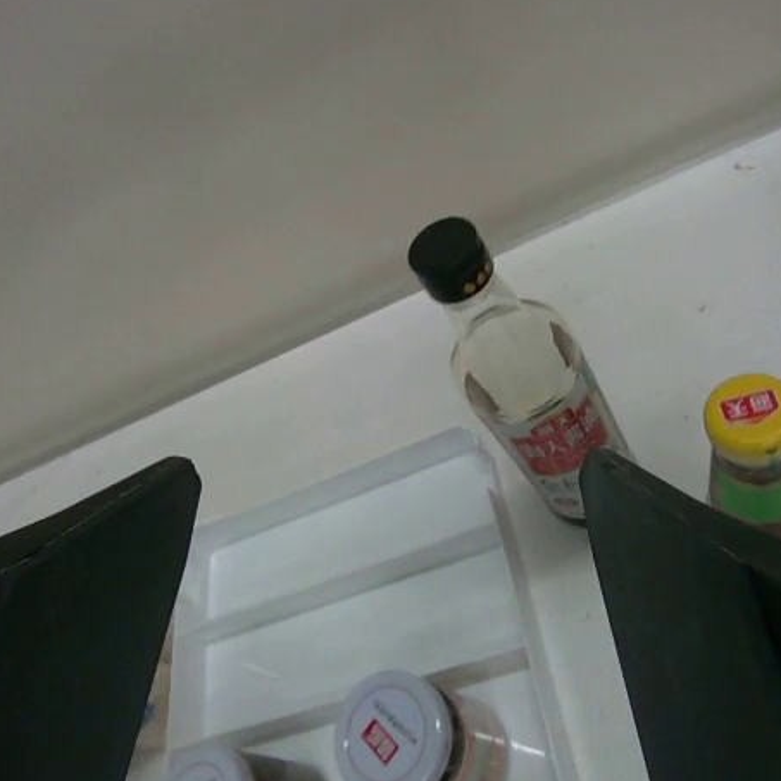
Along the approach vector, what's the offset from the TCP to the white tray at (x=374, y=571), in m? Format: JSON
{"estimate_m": 0.126}
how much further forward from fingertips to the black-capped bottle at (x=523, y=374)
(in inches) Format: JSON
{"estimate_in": 5.0}
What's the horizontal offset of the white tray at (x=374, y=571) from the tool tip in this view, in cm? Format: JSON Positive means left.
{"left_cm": 1.9}
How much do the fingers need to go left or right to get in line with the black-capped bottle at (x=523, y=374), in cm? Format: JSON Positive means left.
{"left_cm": -5.9}
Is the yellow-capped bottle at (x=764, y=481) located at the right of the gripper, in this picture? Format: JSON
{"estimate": true}
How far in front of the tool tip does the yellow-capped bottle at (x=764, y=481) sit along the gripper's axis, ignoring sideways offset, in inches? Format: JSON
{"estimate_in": 2.1}
